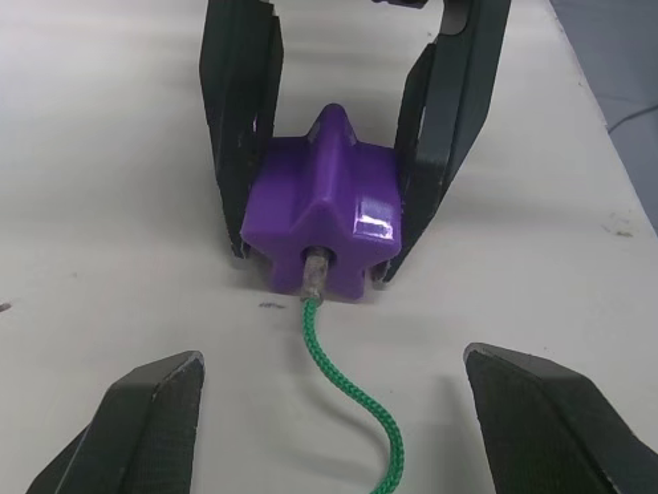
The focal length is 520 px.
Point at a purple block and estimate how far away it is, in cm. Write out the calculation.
Pixel: (325, 186)
Edges: (250, 192), (401, 206)
Apparent size = sqrt((401 - 250)**2 + (206 - 192)**2) = 152 px
Real size ~ 3.2 cm
Depth = focal length * real size / apparent size = 520 * 3.2 / 152 = 10.9 cm
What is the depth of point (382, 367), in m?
0.112
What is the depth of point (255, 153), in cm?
11.2
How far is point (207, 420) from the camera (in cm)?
10.3
